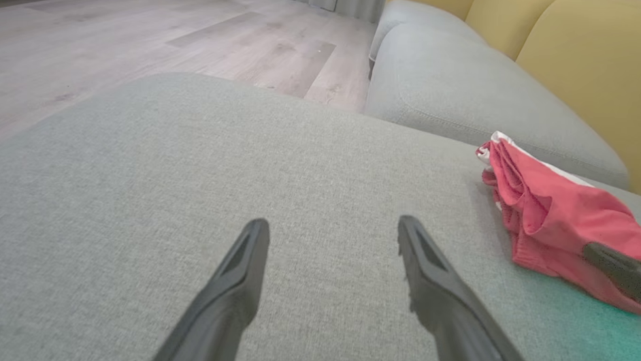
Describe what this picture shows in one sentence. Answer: A gripper is held over a grey sofa seat with yellow back cushions, with a folded red cloth item lying on the right and a light wood floor behind.
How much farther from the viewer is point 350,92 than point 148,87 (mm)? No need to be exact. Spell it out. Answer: one thousand two hundred forty-two millimetres
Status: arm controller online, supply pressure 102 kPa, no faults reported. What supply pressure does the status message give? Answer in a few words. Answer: 102 kPa
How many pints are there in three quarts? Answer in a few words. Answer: Six pints
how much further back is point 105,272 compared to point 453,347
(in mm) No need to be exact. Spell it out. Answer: one hundred thirty-two millimetres
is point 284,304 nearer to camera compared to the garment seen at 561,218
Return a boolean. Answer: true
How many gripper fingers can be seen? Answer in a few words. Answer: Two fingers
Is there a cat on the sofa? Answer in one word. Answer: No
